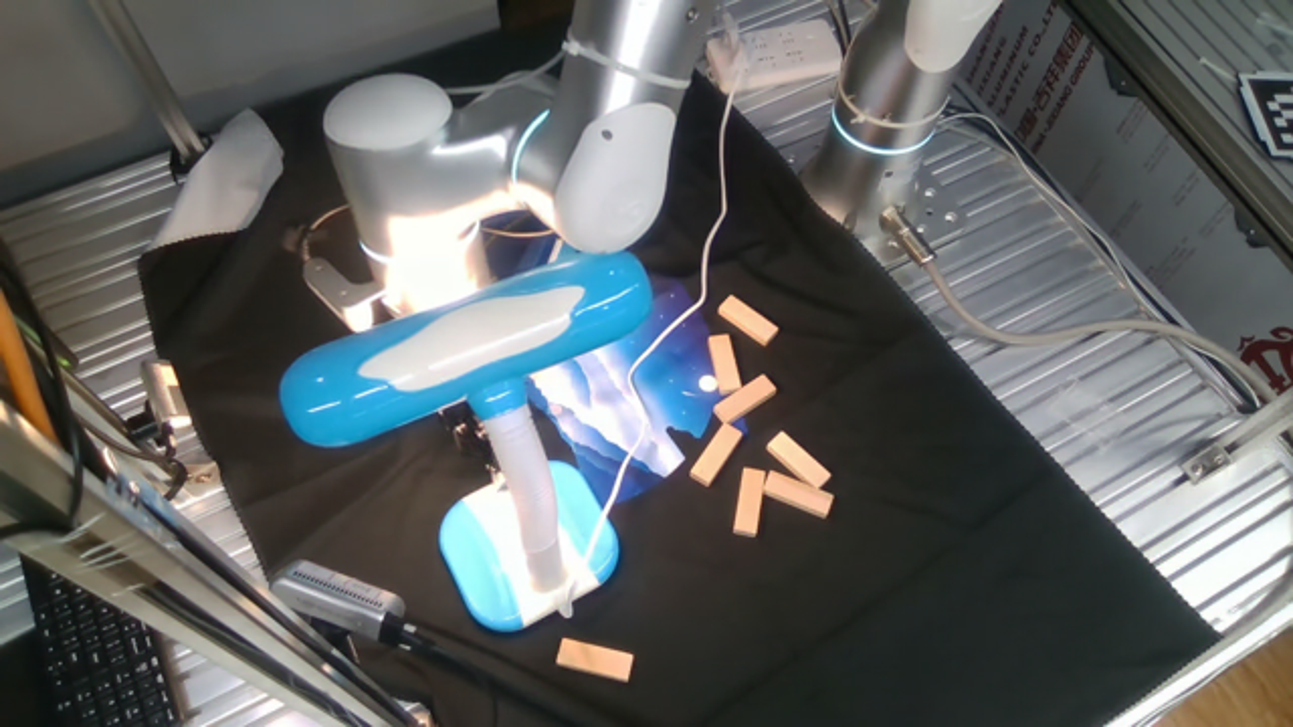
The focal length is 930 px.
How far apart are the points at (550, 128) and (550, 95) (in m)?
0.05
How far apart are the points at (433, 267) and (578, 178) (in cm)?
16.4
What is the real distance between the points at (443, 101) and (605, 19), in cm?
13.8
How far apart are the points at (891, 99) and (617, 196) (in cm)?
46.5
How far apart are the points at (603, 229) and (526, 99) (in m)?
0.12
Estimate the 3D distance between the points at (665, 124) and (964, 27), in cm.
42.1
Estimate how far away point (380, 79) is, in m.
0.66
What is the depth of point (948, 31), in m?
0.92
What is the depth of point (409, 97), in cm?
66.4
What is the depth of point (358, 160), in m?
0.69
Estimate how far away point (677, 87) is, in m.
0.67
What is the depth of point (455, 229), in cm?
75.5
